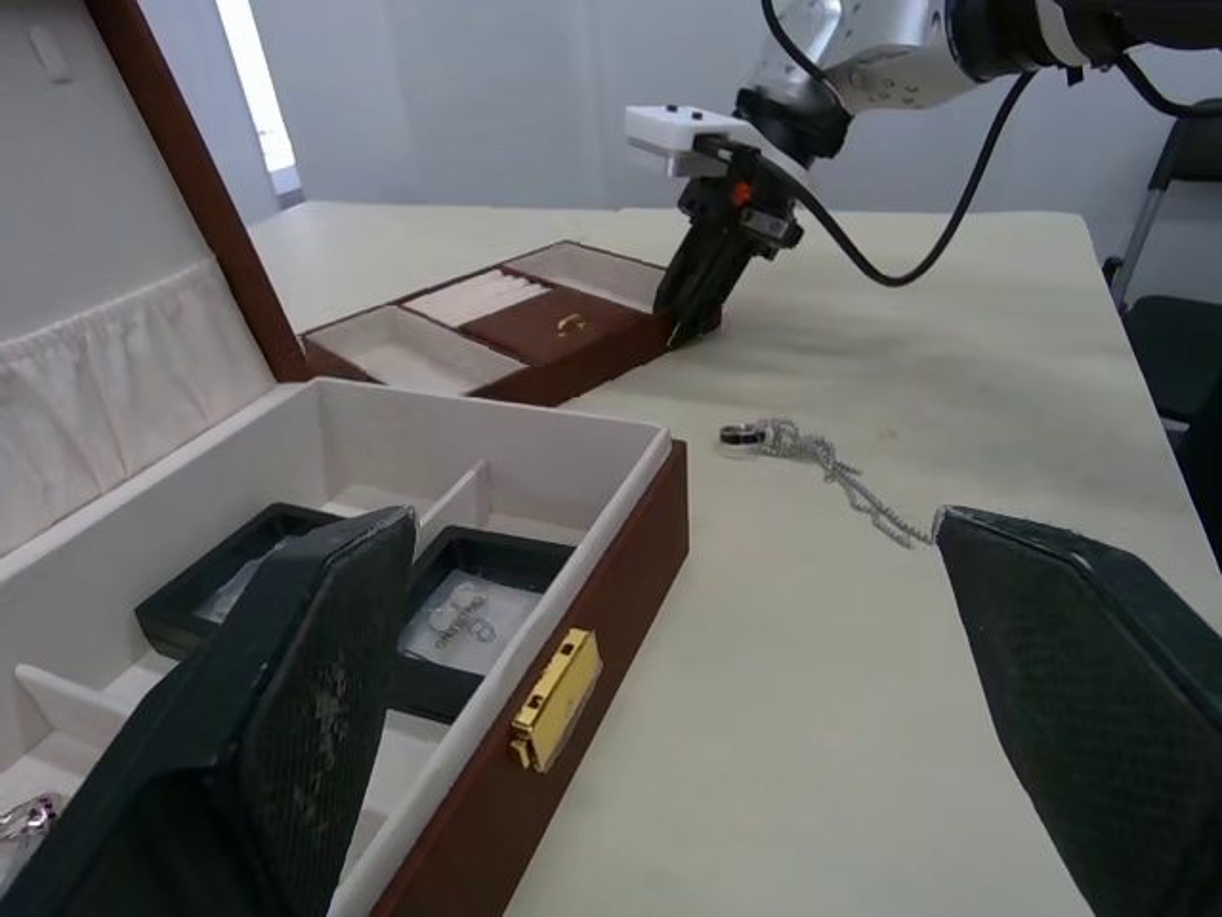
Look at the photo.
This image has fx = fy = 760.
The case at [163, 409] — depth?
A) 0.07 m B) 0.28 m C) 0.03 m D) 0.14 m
B) 0.28 m
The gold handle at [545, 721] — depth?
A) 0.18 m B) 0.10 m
A) 0.18 m
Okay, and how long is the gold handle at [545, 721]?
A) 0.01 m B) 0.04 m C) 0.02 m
B) 0.04 m
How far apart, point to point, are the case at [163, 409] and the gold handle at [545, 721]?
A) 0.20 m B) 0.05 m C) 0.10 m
A) 0.20 m
